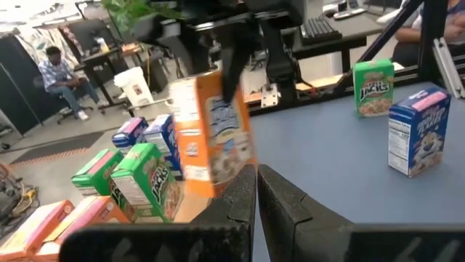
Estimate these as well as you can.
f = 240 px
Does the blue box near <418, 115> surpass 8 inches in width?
no
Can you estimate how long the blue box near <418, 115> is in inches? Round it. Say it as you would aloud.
five inches
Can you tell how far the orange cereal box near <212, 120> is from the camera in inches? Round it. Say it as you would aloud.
nine inches
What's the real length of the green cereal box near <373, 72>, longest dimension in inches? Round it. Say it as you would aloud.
five inches
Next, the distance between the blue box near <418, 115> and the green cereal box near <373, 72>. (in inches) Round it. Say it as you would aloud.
eight inches
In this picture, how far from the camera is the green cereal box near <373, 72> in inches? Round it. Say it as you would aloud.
nineteen inches
